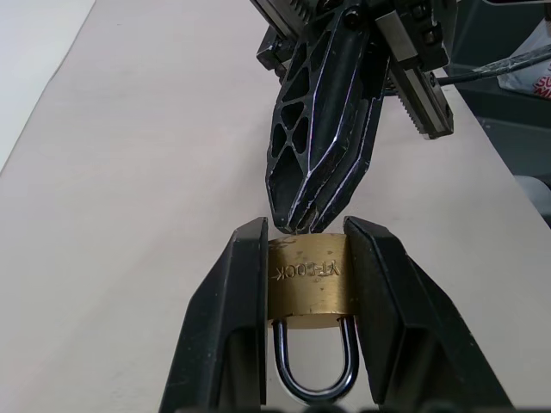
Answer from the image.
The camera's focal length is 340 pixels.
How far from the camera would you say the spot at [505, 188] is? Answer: Roughly 23.8 cm from the viewpoint.
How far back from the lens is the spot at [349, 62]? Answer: Depth: 9.7 cm.
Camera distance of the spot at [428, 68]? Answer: The camera is 11.6 cm from the spot at [428, 68].
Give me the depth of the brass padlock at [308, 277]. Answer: 8.5 cm from the camera.
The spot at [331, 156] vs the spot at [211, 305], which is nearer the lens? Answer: The spot at [211, 305], it seems.
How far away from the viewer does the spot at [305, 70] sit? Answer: Depth: 10.2 cm.
